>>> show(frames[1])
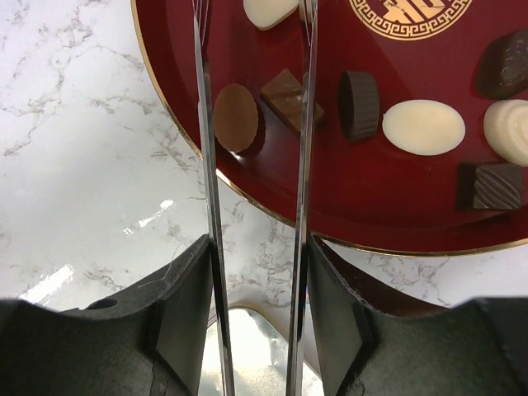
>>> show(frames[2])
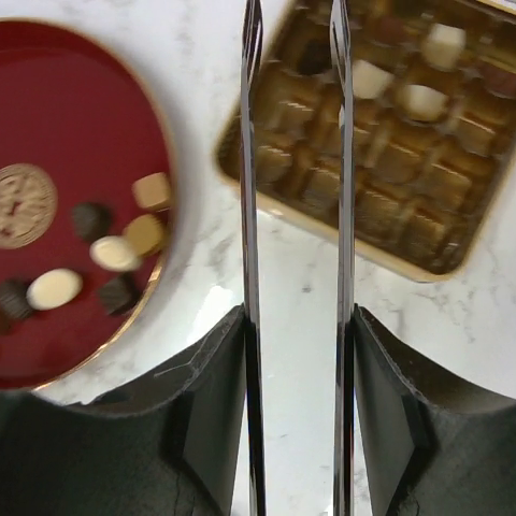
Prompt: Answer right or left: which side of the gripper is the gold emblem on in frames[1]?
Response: Right.

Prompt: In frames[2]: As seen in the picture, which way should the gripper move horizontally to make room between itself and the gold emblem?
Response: Right.

